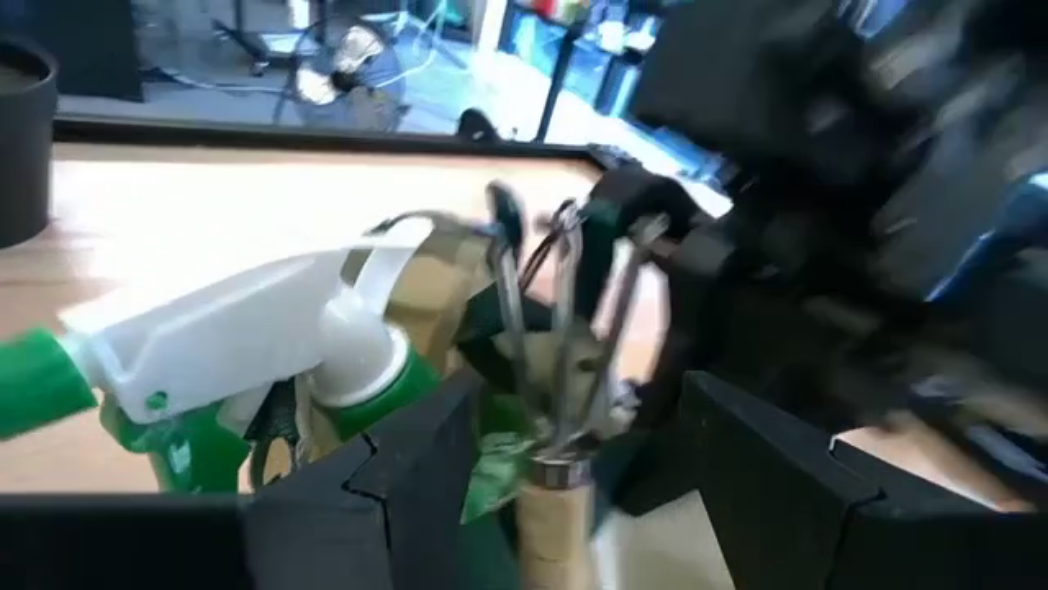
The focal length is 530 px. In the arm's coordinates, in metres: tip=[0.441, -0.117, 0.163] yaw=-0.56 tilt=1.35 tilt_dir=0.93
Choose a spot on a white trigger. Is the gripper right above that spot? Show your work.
White trigger: at (246, 335)
Going straight down, the gripper lands: below the image
Error right in the image ≈ -0.071 m
Error up in the image ≈ 0.011 m
Image right, in the arm's axes = (cos(yaw), sin(yaw)) = (cos(-0.56), sin(-0.56)) = (0.847, -0.531)
Image up, in the arm's axes = (-sin(yaw), cos(yaw)) = (0.531, 0.847)
Move = error right · image right + error up · image up = -0.071 · (0.847, -0.531) + 0.011 · (0.531, 0.847) = (-0.054, 0.047) m
Goal = tip + move = (0.441, -0.117) + (-0.054, 0.047) = (0.387, -0.070) m
Distance to move = √((-0.054)² + 0.047²) = 0.072 m
Lined up (within 0.02 m)? 0.072 ≥ 0.02, so no
